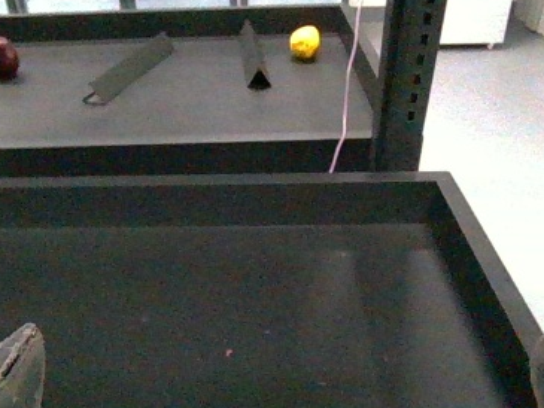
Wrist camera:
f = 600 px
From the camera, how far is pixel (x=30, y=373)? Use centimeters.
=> about 9.0 cm
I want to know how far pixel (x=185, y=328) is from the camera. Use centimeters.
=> about 66.2 cm
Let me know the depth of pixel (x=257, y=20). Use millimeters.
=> about 1512 mm
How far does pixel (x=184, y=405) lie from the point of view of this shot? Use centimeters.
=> about 57.2 cm
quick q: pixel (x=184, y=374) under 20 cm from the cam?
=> no
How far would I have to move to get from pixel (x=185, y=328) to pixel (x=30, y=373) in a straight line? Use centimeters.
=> about 58.6 cm
